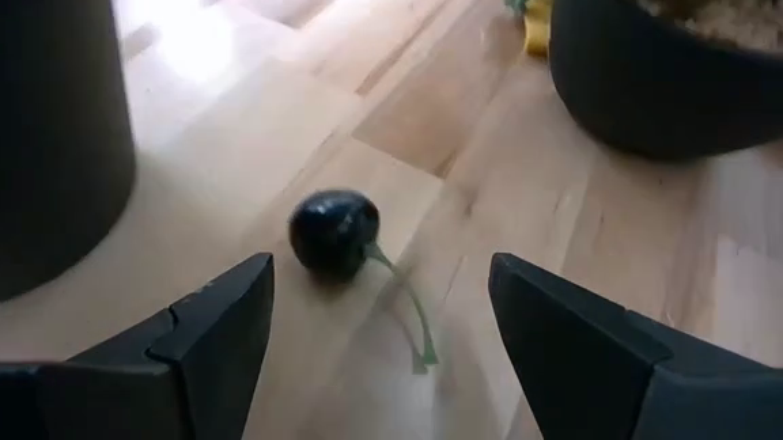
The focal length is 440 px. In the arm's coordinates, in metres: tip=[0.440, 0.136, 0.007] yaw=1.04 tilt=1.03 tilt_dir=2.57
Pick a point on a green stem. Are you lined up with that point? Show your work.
Green stem: pixel (373, 250)
Spot straight below the gripper: (383, 305)
Gap right in the image ≈ -0.003 m
Gap up in the image ≈ 0.015 m
Image right, in the arm's axes = (cos(yaw), sin(yaw)) = (cos(1.04), sin(1.04)) = (0.506, 0.862)
Image up, in the arm's axes = (-sin(yaw), cos(yaw)) = (-0.862, 0.506)
Move = gap right × image right + gap up × image up = -0.003 × (0.506, 0.862) + 0.015 × (-0.862, 0.506) = (-0.014, 0.005) m
New position = tip + move = (0.440, 0.136) + (-0.014, 0.005) = (0.426, 0.141) m
Distance to move = √((-0.014)² + 0.005²) = 0.015 m
Lined up (within 0.02 m)? 0.015 < 0.02, so yes
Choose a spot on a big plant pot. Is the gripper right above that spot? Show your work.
Big plant pot: pixel (676, 95)
Spot straight below the gripper: (383, 305)
Gap right in the image ≈ 0.089 m
Gap up in the image ≈ 0.054 m
Image right, in the arm's axes = (cos(yaw), sin(yaw)) = (cos(1.04), sin(1.04)) = (0.506, 0.862)
Image up, in the arm's axes = (-sin(yaw), cos(yaw)) = (-0.862, 0.506)
Move = gap right × image right + gap up × image up = 0.089 × (0.506, 0.862) + 0.054 × (-0.862, 0.506) = (-0.002, 0.104) m
New position = tip + move = (0.440, 0.136) + (-0.002, 0.104) = (0.438, 0.240) m
Distance to move = √((-0.002)² + 0.104²) = 0.104 m
Lined up (within 0.02 m)? 0.104 ≥ 0.02, so no
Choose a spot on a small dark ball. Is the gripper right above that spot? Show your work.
Small dark ball: pixel (335, 220)
Spot straight below the gripper: (383, 305)
Gap right in the image ≈ -0.014 m
Gap up in the image ≈ 0.015 m
Image right, in the arm's axes = (cos(yaw), sin(yaw)) = (cos(1.04), sin(1.04)) = (0.506, 0.862)
Image up, in the arm's axes = (-sin(yaw), cos(yaw)) = (-0.862, 0.506)
Move = gap right × image right + gap up × image up = -0.014 × (0.506, 0.862) + 0.015 × (-0.862, 0.506) = (-0.020, -0.004) m
New position = tip + move = (0.440, 0.136) + (-0.020, -0.004) = (0.420, 0.132) m
Distance to move = √((-0.020)² + (-0.004)²) = 0.02040 m
Lined up (within 0.02 m)? 0.02040 ≥ 0.02, so no
